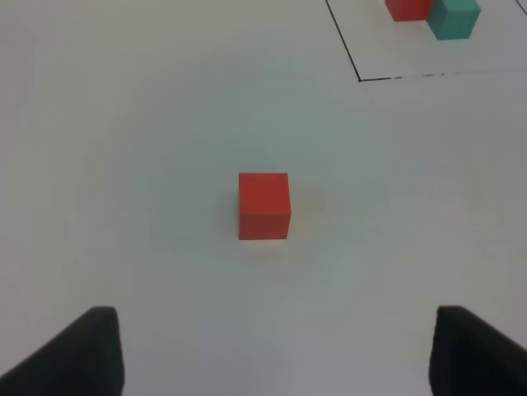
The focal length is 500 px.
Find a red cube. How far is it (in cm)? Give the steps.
Location: (264, 206)
Opposite edges: (265, 172), (265, 239)
Size in the image = 239 − 172 = 67 px
Physical size ≈ 5.1 cm
Depth = focal length × physical size ÷ size in the image = 500 × 5.1 ÷ 67 = 38.1 cm
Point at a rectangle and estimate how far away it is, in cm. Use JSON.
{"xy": [361, 76], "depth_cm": 49.4}
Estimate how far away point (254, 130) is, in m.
0.448
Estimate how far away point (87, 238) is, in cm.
37.7
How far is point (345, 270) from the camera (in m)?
0.367
